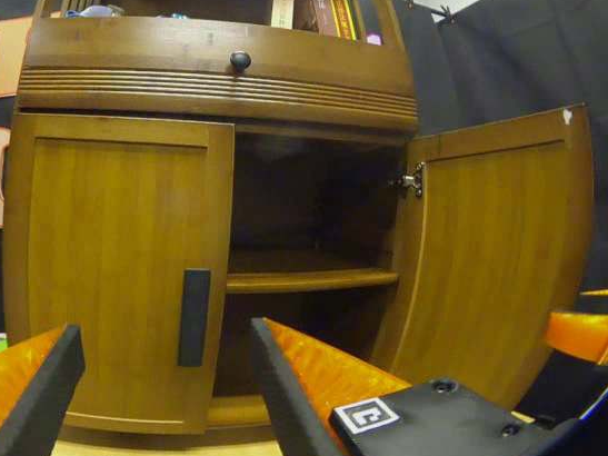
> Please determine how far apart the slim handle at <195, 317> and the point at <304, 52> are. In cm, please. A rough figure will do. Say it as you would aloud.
forty-three centimetres
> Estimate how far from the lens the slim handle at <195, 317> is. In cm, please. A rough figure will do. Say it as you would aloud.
forty centimetres
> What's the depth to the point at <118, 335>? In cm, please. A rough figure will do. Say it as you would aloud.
forty-one centimetres
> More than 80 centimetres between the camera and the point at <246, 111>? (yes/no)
no
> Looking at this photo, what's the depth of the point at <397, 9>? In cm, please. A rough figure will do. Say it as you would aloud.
one hundred twenty-one centimetres
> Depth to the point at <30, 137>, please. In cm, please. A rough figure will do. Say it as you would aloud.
thirty-two centimetres
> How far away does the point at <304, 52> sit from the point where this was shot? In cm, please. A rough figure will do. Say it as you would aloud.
forty-six centimetres
